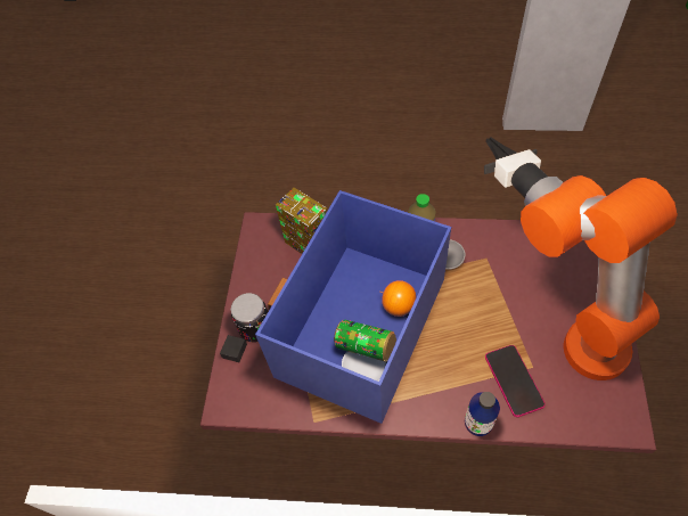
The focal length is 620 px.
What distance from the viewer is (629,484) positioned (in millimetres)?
1984

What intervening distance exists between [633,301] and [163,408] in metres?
1.684

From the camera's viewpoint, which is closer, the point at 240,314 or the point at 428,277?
the point at 428,277

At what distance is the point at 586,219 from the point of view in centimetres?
104.6

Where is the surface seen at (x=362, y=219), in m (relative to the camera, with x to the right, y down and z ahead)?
(0.043, -0.088, 1.401)

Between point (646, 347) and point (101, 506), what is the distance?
2055 millimetres

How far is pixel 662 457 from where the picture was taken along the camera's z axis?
2.023 metres

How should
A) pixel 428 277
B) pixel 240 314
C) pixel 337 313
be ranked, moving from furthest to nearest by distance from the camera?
pixel 337 313
pixel 240 314
pixel 428 277

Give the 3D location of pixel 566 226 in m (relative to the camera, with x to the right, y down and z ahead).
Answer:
(0.380, -0.054, 1.042)

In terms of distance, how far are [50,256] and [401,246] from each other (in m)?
1.822

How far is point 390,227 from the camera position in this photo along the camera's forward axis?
1.378 metres

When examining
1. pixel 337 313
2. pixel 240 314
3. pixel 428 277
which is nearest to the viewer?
pixel 428 277

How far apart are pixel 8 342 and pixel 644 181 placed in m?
2.323

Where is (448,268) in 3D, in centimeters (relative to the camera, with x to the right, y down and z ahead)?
(24.9, 2.4, 146.2)

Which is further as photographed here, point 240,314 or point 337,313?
point 337,313

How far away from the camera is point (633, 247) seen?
3.284 ft

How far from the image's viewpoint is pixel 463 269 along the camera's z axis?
1.485m

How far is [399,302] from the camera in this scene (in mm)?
1364

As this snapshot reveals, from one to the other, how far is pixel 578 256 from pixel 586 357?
28.2 centimetres

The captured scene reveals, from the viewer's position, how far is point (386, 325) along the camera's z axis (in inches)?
55.69

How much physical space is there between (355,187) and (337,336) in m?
1.482

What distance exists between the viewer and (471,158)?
277.3 cm
